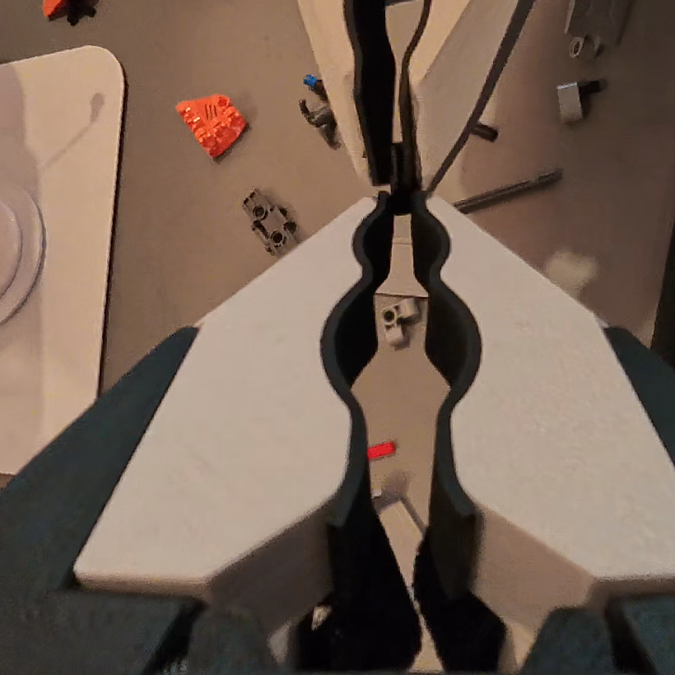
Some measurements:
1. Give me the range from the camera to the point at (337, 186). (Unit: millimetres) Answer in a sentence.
The depth of the point at (337, 186) is 292 millimetres.
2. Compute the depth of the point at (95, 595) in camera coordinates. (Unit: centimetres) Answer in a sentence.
Measured from the camera, the point at (95, 595) is 6.8 centimetres away.
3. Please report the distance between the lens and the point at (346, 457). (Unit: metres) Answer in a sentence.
Looking through the camera, the point at (346, 457) is about 0.078 metres away.
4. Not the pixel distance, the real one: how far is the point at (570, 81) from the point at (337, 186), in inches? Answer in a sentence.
The 3D distance between the point at (570, 81) and the point at (337, 186) comes to 4.3 inches.
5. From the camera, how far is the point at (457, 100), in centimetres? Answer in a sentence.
In this image, the depth of the point at (457, 100) is roughly 12.6 centimetres.
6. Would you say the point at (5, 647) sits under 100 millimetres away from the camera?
Yes.
